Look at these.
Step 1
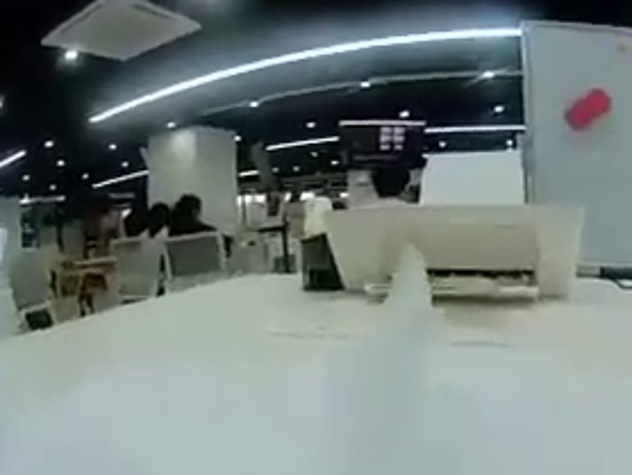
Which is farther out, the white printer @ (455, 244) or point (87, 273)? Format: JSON {"estimate": "point (87, 273)"}
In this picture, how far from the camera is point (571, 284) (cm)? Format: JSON {"estimate_cm": 69.3}
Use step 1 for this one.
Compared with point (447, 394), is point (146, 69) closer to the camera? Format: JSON {"estimate": false}
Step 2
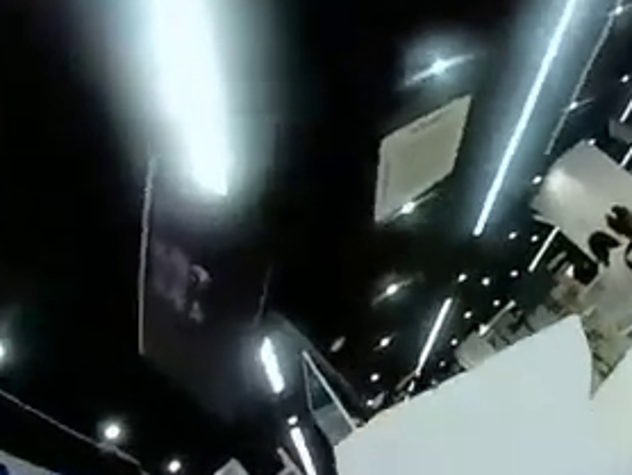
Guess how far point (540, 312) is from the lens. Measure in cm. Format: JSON {"estimate_cm": 455.9}
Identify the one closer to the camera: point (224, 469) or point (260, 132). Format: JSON {"estimate": "point (260, 132)"}
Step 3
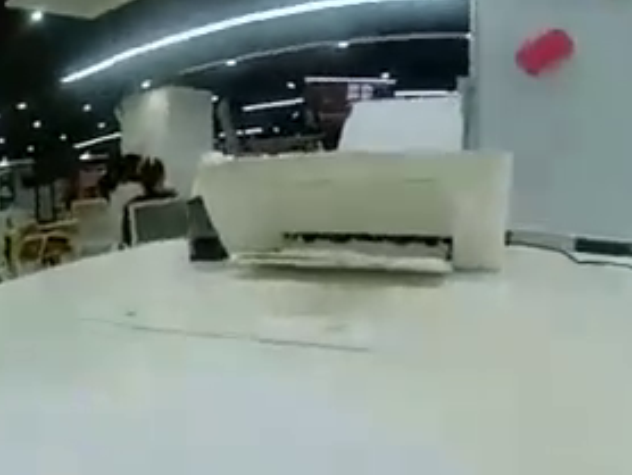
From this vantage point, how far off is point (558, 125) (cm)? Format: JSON {"estimate_cm": 80.9}
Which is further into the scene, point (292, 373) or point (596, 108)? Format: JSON {"estimate": "point (596, 108)"}
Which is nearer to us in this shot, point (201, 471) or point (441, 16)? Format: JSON {"estimate": "point (201, 471)"}
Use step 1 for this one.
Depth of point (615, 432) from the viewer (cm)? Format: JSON {"estimate_cm": 21.9}
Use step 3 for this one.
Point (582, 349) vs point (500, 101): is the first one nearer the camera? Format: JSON {"estimate": true}
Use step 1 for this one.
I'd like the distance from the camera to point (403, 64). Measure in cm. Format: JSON {"estimate_cm": 506.5}
